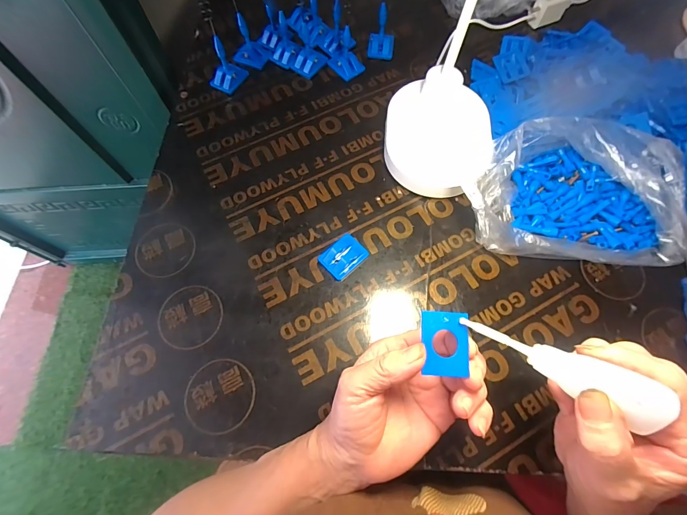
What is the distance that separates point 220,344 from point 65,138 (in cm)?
66.5

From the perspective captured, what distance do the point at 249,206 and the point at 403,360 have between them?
252 mm

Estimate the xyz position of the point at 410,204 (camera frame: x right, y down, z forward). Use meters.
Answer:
(0.076, -0.060, 0.376)

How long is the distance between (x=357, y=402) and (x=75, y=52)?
2.209 feet

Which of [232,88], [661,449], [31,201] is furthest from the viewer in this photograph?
[31,201]

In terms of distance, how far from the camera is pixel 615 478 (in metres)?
0.175

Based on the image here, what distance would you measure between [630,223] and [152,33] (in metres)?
0.730

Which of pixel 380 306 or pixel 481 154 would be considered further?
pixel 481 154

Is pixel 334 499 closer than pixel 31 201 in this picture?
Yes

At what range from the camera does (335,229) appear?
365 millimetres

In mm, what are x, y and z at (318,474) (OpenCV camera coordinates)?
(-18, 158, 243)

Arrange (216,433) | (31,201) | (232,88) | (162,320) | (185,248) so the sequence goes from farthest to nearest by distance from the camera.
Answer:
1. (31,201)
2. (232,88)
3. (185,248)
4. (162,320)
5. (216,433)

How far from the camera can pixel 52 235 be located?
1.080 metres

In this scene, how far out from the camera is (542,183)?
373mm

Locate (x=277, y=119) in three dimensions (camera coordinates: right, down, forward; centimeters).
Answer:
(-8.5, -17.7, 42.6)

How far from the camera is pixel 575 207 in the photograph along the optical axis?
0.363 metres

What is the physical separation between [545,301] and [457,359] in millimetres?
175

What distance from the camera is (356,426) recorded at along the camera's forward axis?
222 millimetres

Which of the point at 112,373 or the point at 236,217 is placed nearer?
the point at 112,373

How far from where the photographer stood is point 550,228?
13.98 inches

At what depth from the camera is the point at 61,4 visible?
0.451m

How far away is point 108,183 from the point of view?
0.805 m

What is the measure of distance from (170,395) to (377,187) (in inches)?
11.68
